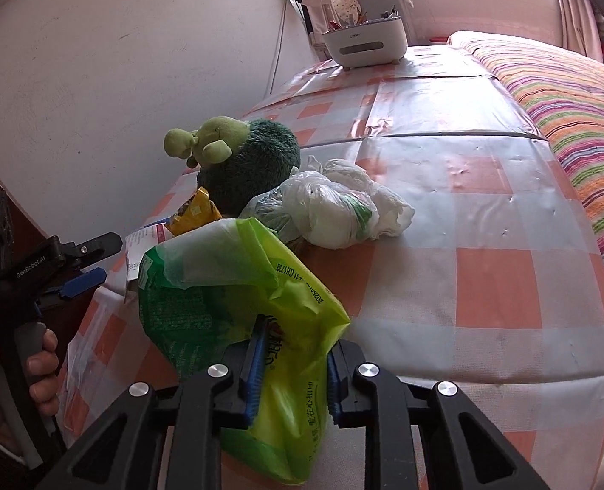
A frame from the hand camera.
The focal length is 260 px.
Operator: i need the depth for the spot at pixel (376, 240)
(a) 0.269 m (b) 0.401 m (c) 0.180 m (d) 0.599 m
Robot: c
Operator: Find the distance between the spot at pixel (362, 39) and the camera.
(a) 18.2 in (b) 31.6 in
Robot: a
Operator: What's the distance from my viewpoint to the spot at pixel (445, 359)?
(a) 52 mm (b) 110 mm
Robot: b
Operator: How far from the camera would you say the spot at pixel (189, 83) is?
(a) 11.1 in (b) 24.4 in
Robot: b
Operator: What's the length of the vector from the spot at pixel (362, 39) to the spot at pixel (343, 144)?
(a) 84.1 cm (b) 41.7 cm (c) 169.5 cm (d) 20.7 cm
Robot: b
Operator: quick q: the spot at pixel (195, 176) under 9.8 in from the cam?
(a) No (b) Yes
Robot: a
